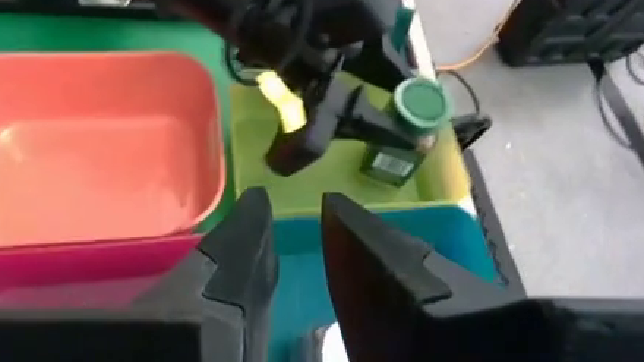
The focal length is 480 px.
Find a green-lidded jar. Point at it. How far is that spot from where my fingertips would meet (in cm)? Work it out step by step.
Where the fingertips would meet: at (301, 209), depth: about 10.9 cm
Green-lidded jar: at (417, 109), depth: about 35.3 cm
Ahead = object depth - fingertip depth = 35.3 - 10.9 = 24.4 cm
Right of the fingertips: about 11.0 cm
Down from the fingertips: about -3.2 cm
Distance = sqrt(ahead^2 + right^2 + down^2) = sqrt(24.4^2 + 11.0^2 + (-3.2)^2) = 27.0 cm
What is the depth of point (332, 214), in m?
0.091
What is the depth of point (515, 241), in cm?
139.9
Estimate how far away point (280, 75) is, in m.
0.335
